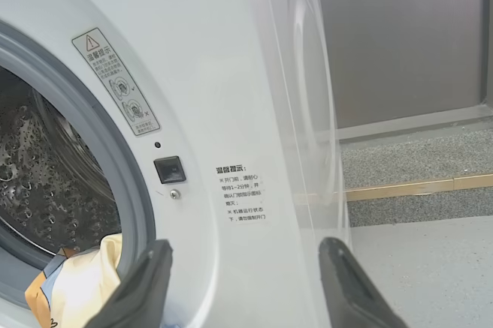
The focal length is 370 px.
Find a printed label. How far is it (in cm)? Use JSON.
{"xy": [95, 49], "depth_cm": 26.9}
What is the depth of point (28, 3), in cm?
26.4
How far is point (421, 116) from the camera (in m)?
1.155
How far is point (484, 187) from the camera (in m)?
0.895
